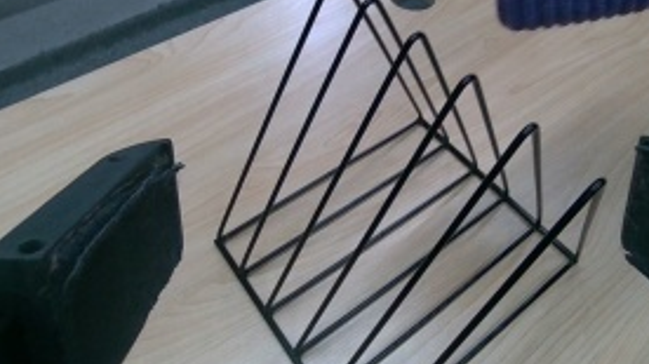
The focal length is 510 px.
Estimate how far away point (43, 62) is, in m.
1.286
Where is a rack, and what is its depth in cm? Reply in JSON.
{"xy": [391, 257], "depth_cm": 34.7}
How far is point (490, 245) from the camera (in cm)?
35.6
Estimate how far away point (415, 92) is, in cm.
44.7
